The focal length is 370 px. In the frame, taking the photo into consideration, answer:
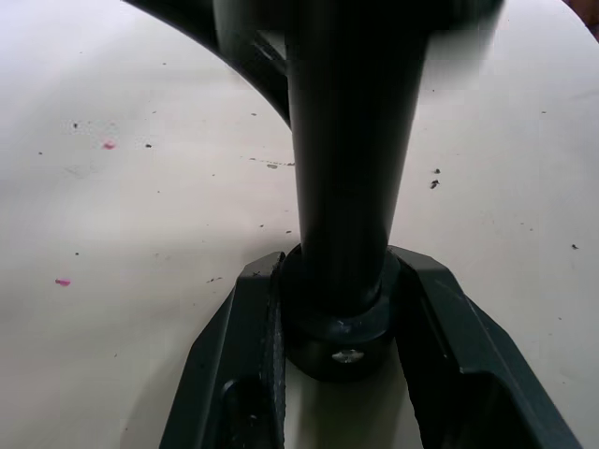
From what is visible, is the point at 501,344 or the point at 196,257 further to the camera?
the point at 196,257

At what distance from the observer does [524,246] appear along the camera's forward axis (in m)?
0.116

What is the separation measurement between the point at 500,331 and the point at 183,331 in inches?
2.86

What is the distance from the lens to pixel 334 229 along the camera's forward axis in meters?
0.062

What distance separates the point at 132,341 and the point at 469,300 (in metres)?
0.081

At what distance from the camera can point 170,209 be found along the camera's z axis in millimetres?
123

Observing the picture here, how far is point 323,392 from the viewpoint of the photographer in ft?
0.282

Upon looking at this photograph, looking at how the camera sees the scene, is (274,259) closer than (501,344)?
No

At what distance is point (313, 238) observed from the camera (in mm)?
66

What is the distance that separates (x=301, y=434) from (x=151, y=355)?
41 millimetres

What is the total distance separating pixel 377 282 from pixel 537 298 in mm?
61

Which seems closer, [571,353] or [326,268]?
[326,268]

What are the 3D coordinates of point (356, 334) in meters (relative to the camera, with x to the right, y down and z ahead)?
(0.011, 0.022, 0.073)

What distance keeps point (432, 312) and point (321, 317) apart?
2.2 centimetres

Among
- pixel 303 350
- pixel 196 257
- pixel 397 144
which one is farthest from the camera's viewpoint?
pixel 196 257

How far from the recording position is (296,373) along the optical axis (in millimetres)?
88

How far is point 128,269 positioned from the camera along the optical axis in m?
0.107

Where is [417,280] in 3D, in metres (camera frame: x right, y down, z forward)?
(0.024, 0.011, 0.073)

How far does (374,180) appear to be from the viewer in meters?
0.056

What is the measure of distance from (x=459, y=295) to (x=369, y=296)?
17mm

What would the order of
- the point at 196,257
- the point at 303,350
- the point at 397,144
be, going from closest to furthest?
the point at 397,144 < the point at 303,350 < the point at 196,257

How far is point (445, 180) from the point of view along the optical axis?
0.135 m

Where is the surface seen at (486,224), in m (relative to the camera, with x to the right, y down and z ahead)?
(0.062, 0.001, 0.122)
